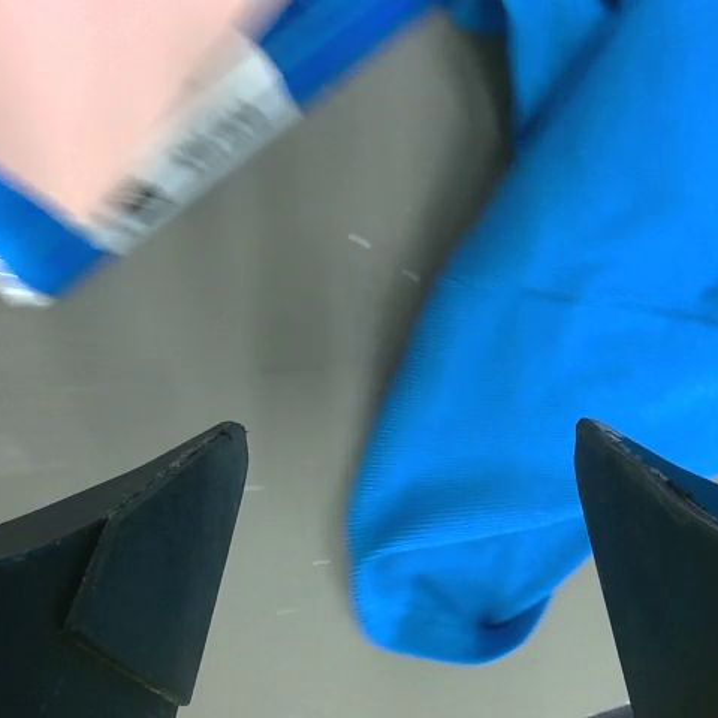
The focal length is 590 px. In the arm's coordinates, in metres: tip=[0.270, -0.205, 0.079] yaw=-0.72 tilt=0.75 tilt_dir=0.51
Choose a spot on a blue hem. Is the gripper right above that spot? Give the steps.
Blue hem: pixel (636, 299)
Going straight down, the gripper lands at: (357, 386)
Error right in the picture ≈ 0.091 m
Error up in the picture ≈ 0.031 m
Picture right, in the arm's axes = (cos(yaw), sin(yaw)) = (cos(-0.72), sin(-0.72)) = (0.752, -0.659)
Picture up, in the arm's axes = (-sin(yaw), cos(yaw)) = (0.659, 0.752)
Move = error right * picture right + error up * picture up = 0.091 * (0.752, -0.659) + 0.031 * (0.659, 0.752) = (0.089, -0.037) m
Goal = tip + move = (0.270, -0.205) + (0.089, -0.037) = (0.359, -0.242) m
Distance to move = sqrt(0.089^2 + (-0.037)^2) = 0.096 m
Lined up (within 0.02 m)? 0.096 >= 0.02, so no
